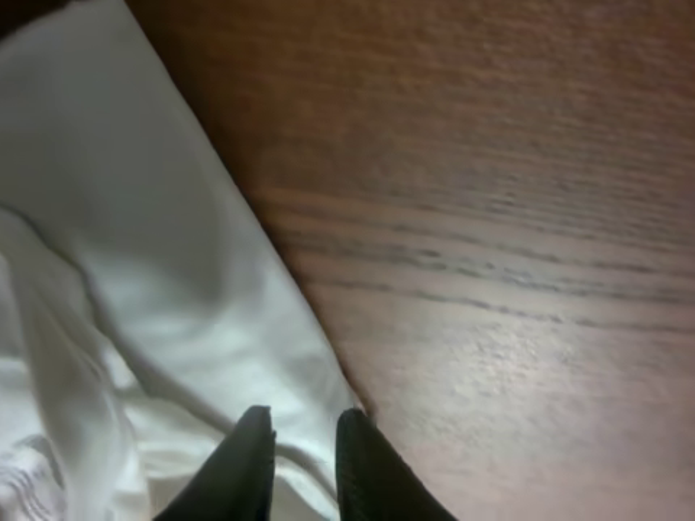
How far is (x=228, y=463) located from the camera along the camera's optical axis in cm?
6.7

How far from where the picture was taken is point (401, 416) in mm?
169

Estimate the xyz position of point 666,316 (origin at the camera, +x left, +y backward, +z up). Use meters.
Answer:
(-0.100, -0.158, -0.018)

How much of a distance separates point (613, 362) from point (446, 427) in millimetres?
59

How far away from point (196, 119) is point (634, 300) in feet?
0.467

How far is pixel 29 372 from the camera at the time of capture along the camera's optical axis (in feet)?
0.432

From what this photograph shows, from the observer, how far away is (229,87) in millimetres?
118

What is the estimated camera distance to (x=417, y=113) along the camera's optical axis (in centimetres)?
12.5

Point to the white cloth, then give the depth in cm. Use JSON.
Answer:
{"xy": [61, 290], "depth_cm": 13.2}

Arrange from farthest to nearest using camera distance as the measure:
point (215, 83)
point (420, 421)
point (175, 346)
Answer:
point (420, 421)
point (175, 346)
point (215, 83)

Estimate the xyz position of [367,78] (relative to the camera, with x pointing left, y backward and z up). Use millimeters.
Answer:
(-5, -121, 46)

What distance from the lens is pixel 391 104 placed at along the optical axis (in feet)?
0.406

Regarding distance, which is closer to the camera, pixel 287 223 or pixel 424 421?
pixel 287 223

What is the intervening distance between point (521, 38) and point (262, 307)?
3.93 inches

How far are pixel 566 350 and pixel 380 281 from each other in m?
0.068

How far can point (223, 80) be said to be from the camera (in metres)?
0.118

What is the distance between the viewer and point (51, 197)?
125 millimetres

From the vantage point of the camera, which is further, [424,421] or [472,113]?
[424,421]
